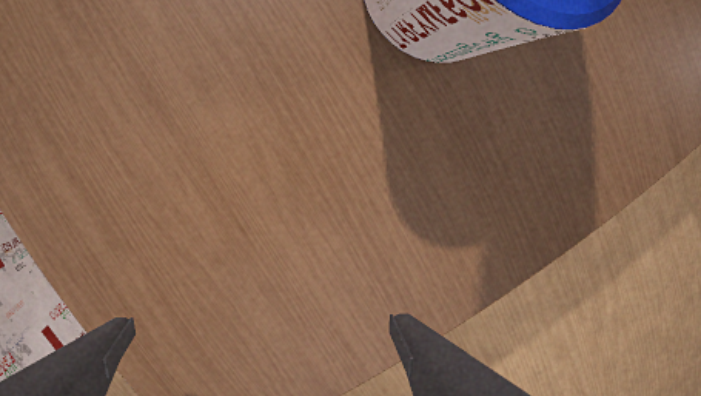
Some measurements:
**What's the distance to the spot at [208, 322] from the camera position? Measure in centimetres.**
22.9 centimetres

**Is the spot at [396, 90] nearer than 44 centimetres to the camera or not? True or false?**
true

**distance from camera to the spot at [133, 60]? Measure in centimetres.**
20.2 centimetres

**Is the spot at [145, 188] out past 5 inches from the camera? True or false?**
true

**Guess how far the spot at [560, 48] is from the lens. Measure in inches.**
9.4 inches

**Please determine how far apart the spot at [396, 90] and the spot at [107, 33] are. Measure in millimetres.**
146 millimetres

